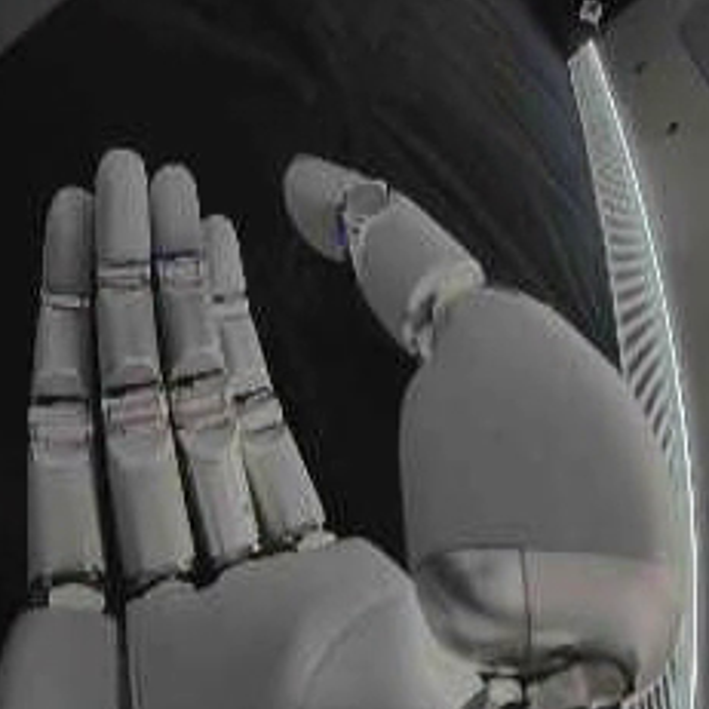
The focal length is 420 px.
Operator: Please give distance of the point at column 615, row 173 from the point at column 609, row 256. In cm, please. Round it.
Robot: That's roughly 51 centimeters.
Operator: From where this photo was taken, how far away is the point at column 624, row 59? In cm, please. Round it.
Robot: Roughly 204 centimeters.
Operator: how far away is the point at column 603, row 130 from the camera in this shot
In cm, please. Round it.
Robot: It's 192 centimeters away.
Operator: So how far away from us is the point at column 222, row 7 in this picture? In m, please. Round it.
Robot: Around 0.68 meters.
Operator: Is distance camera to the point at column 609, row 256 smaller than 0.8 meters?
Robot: nope
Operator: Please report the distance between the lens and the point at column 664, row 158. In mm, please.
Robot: Estimated at 1601 millimeters.
